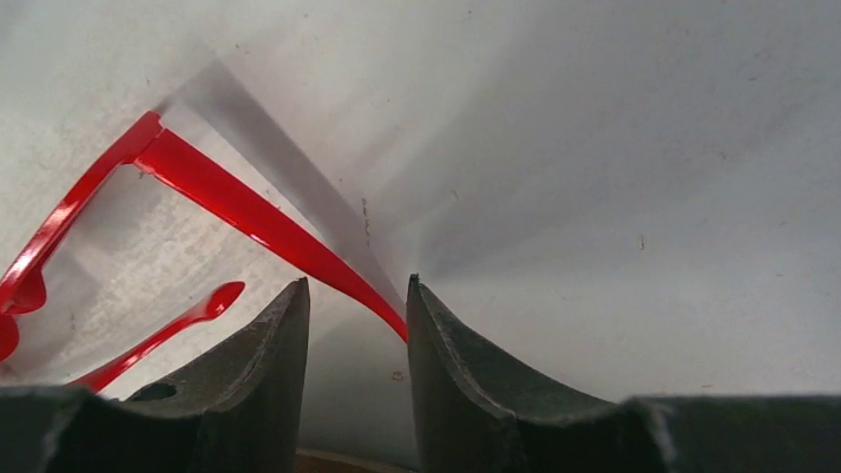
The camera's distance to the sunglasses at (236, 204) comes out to 13cm.
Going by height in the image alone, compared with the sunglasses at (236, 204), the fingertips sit lower.
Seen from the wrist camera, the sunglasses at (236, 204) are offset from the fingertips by 3cm to the left.
